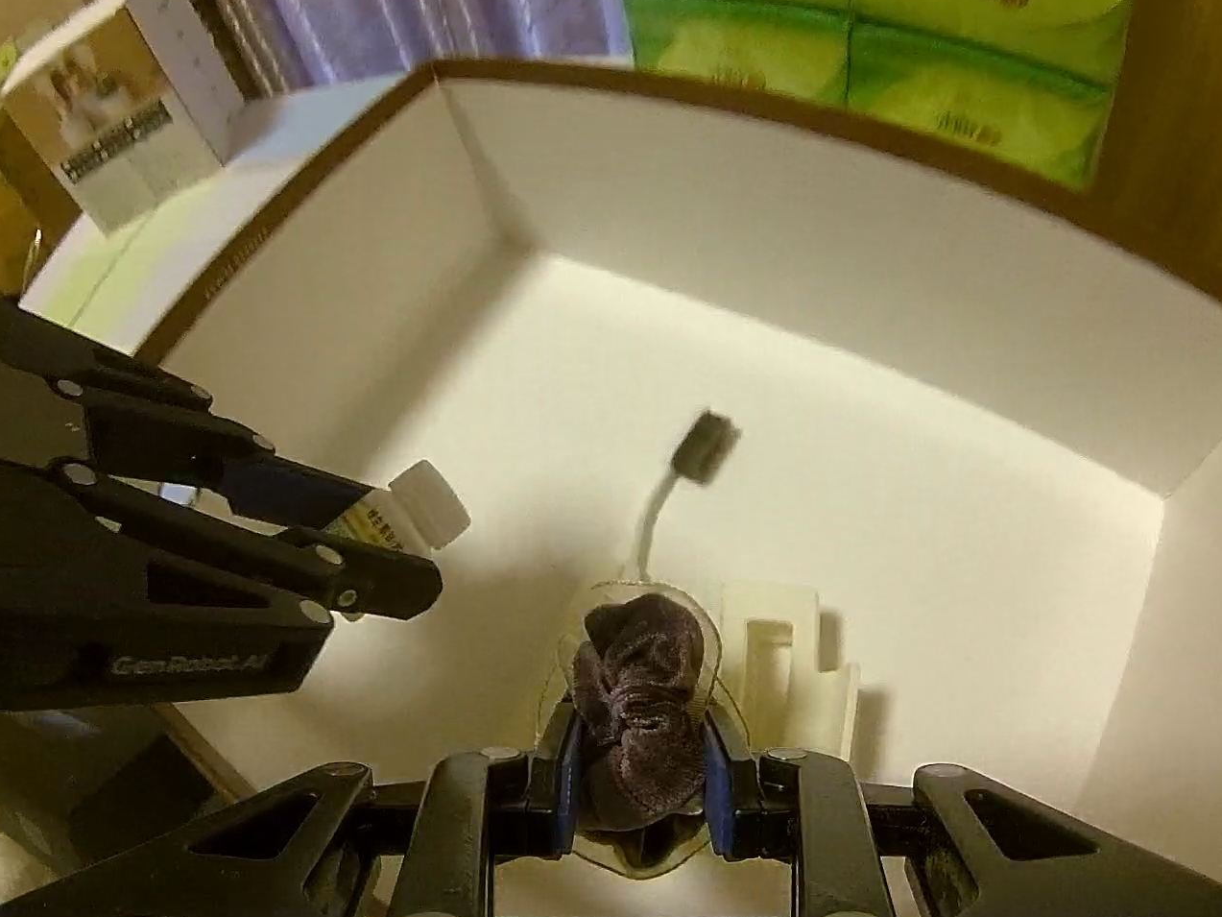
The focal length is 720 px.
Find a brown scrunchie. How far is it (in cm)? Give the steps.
Position in the image: (638, 660)
Edge pixels: (637, 597), (639, 828)
Size in pixels = √((639 - 637)² + (828 - 597)²) = 231 px
True size ≈ 4.3 cm
Distance = focal length × true size / size in pixels = 720 × 4.3 / 231 = 13.4 cm
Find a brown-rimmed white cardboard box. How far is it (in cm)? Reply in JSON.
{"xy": [1027, 444], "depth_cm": 25.8}
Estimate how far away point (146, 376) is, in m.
0.161
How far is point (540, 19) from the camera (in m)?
1.097
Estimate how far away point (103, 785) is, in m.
0.204
